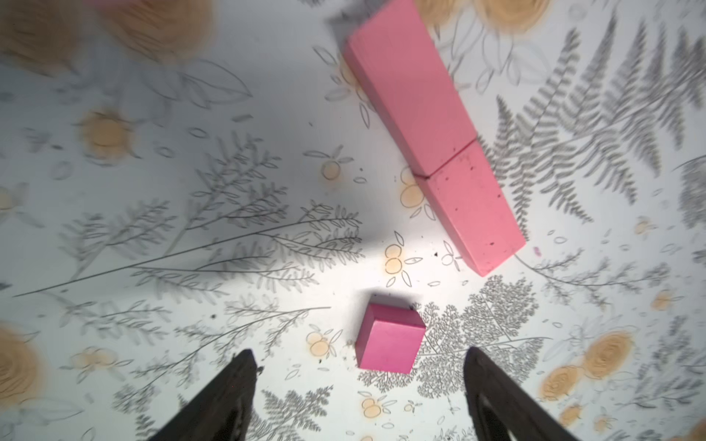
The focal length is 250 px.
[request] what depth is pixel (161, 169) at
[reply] 0.11 meters
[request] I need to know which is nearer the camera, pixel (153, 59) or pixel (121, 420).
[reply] pixel (153, 59)
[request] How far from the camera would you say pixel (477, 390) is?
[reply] 0.08 meters
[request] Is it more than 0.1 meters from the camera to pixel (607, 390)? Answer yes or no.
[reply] yes
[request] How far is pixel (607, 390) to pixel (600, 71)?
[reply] 0.22 meters
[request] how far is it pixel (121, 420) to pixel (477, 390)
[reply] 0.18 meters
